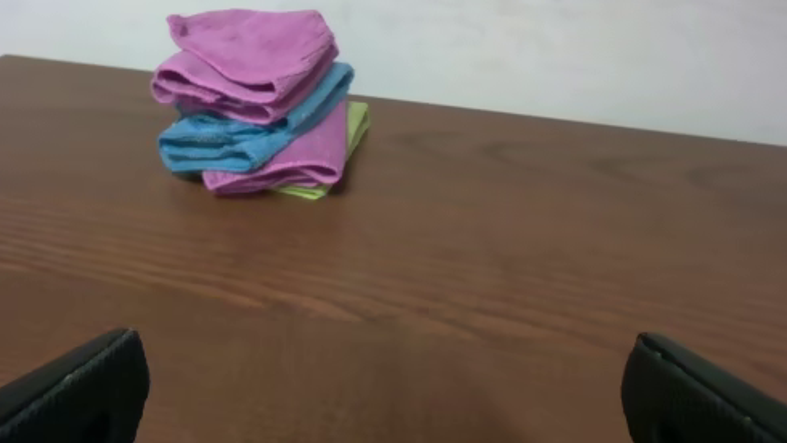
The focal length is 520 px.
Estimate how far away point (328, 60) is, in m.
0.46
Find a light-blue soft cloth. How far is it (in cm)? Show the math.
Pixel: (211, 142)
Endpoints: (164, 161), (340, 100)
Size in the image = √((340 − 164)² + (161 − 100)²) = 186 px
True size ≈ 15.9 cm
Distance = focal length × true size / size in the image = 520 × 15.9 / 186 = 44.5 cm
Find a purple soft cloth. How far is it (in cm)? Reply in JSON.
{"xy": [307, 164], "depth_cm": 40.8}
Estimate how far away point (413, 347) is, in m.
0.31
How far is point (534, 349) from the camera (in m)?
0.32
